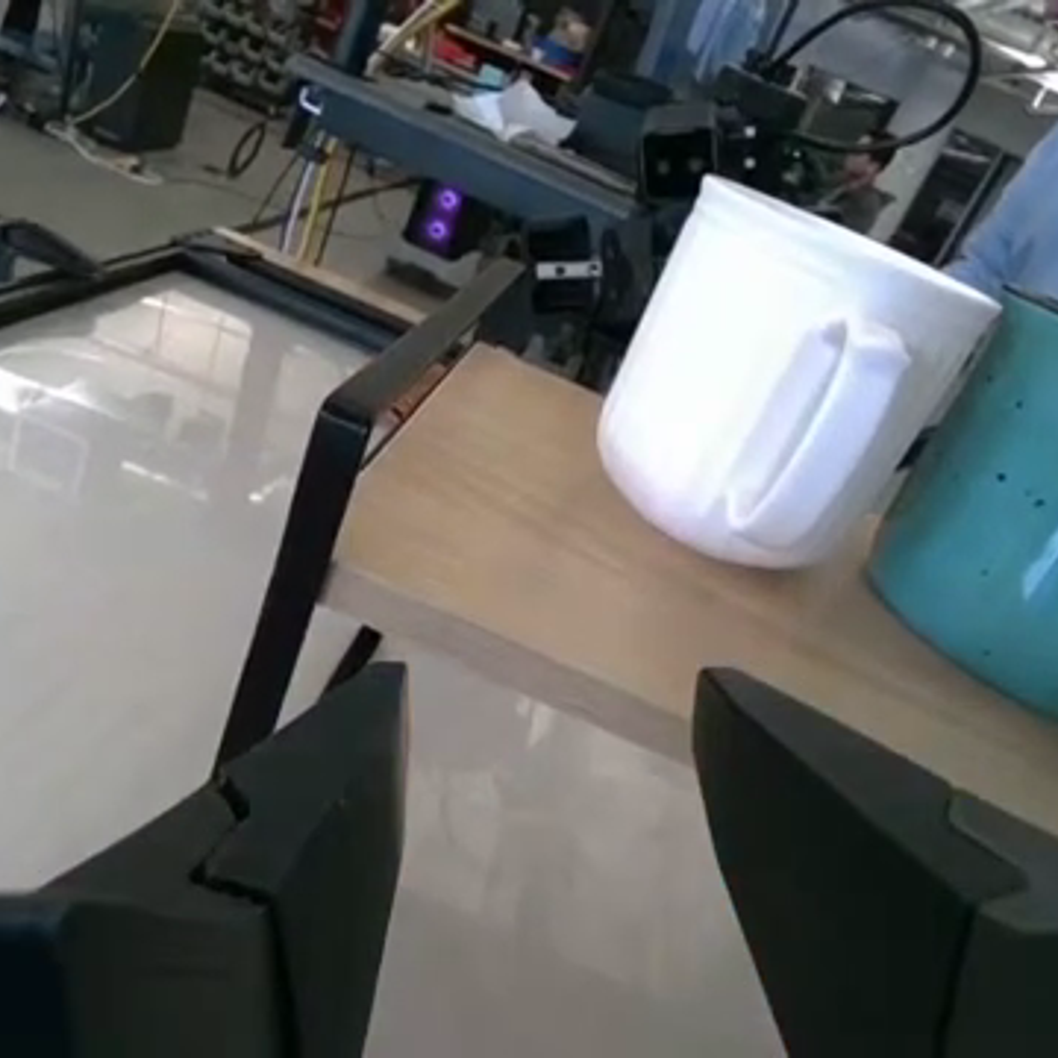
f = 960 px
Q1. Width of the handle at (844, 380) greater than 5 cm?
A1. no

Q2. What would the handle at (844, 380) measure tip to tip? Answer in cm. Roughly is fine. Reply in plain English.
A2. Roughly 7 cm.

